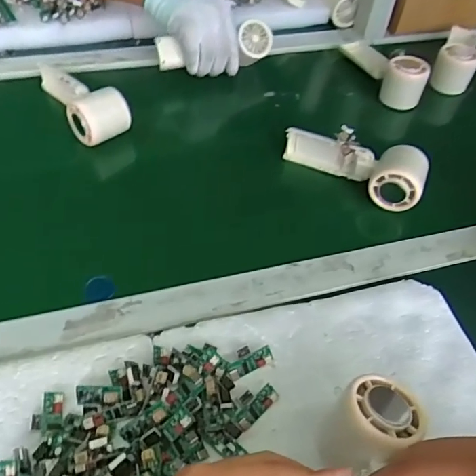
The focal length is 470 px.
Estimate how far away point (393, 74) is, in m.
0.649
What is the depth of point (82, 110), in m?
0.570
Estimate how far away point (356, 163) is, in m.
0.527
